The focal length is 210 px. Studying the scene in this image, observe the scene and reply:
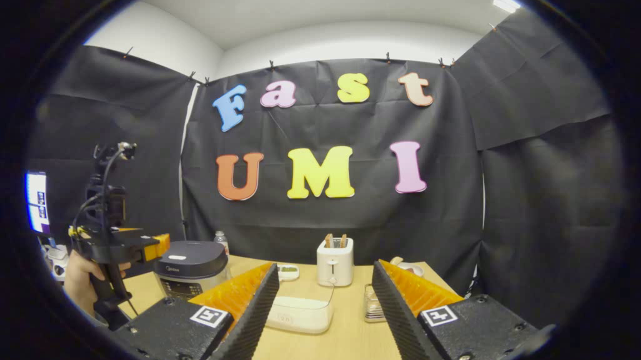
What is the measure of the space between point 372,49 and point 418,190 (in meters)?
1.265

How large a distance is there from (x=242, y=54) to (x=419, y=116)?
75.39 inches

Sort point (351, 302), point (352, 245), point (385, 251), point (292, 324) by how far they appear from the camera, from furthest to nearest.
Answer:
point (385, 251), point (352, 245), point (351, 302), point (292, 324)

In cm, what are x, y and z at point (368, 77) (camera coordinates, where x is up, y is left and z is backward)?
(77.3, -31.1, -113.2)

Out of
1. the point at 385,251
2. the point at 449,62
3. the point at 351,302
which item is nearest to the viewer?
the point at 351,302

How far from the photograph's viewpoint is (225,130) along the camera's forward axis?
114.7 cm

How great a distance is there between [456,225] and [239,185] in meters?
1.252

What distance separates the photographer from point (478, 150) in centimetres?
89.7

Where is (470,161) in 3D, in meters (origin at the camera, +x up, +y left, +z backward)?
(0.131, -0.856, -0.910)

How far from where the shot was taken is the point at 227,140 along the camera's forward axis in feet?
3.748

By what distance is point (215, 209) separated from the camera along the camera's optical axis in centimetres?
106.1

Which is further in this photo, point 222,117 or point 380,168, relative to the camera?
point 222,117

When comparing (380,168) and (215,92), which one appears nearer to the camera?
(380,168)

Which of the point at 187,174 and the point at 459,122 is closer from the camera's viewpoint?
the point at 459,122

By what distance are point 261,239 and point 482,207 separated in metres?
1.287

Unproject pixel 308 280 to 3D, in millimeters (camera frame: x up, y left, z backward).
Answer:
(-457, 47, -710)

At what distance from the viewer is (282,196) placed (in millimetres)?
1078

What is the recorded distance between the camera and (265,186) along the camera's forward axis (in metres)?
1.092

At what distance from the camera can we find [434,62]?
1.104 metres

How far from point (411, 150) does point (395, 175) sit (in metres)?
0.183

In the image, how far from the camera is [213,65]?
1720 mm

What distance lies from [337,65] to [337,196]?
3.329ft

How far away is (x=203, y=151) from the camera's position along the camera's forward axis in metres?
1.119
